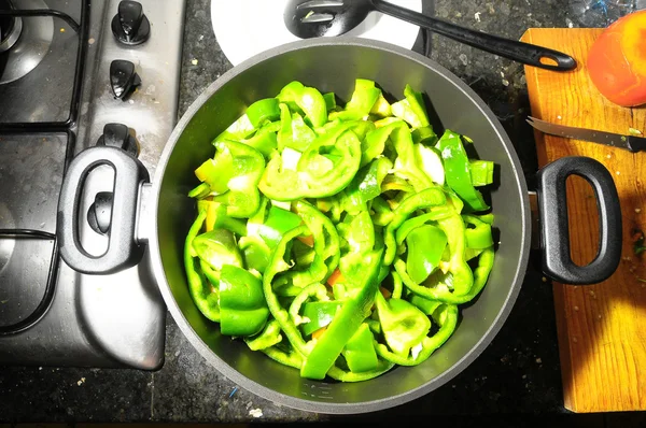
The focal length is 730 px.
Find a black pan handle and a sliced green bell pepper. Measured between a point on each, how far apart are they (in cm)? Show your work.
Black pan handle: pixel (561, 227), depth: about 51.6 cm
Sliced green bell pepper: pixel (343, 323), depth: about 50.7 cm
Gap across the image: about 16.8 cm
Depth gap = 51.6 - 50.7 = 0.9 cm
Distance = sqrt(gap across the image^2 + depth gap^2) = sqrt(16.8^2 + 0.9^2) = 16.8 cm
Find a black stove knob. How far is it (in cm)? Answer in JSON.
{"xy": [118, 138], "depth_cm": 63.1}
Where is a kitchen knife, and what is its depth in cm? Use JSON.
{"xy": [590, 136], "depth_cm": 67.2}
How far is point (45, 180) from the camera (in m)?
0.65
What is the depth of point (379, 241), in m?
0.54
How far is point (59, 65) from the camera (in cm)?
67.3
